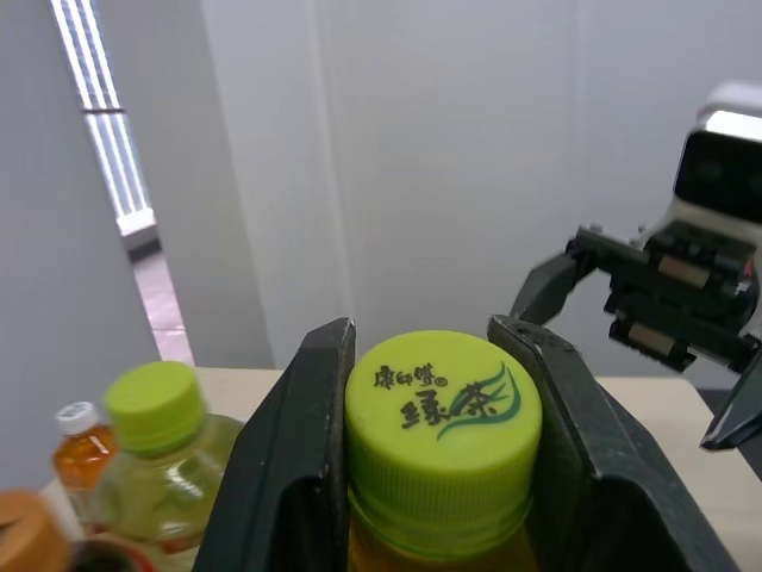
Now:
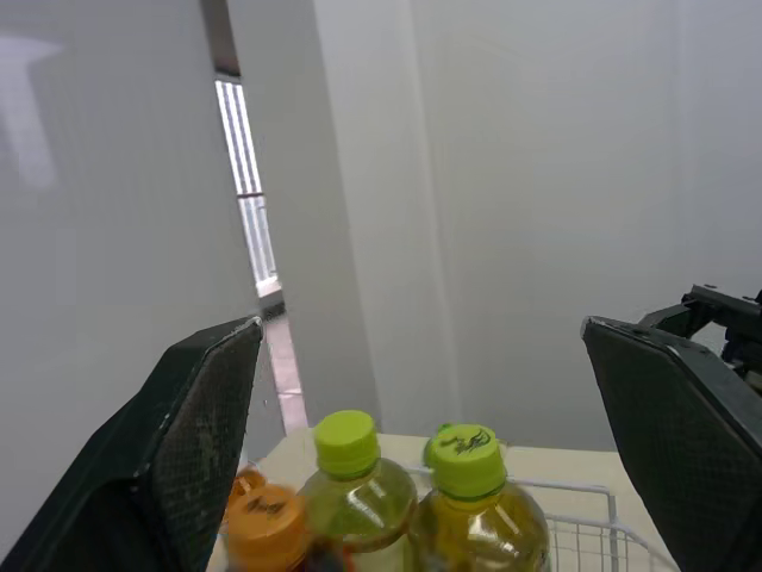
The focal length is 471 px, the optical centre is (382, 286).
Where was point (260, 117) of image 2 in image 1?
[103, 8]
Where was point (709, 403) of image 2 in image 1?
on the gripper
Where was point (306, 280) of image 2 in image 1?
[179, 212]
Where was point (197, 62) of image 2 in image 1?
out of view
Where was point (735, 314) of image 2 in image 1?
moved
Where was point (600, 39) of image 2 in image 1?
out of view
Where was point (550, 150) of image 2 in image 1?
[446, 68]
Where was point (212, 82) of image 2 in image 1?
out of view
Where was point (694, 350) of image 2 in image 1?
on the gripper
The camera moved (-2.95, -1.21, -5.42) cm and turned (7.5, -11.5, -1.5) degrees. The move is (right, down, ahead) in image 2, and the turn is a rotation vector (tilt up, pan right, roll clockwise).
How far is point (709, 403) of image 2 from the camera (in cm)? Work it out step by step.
In image 1: it moves with the camera, so can't triangulate
Depth by eye ≈ 6.5 cm
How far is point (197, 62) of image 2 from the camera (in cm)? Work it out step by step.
In image 1: out of view, so can't triangulate
Depth by eye ≈ 79.1 cm
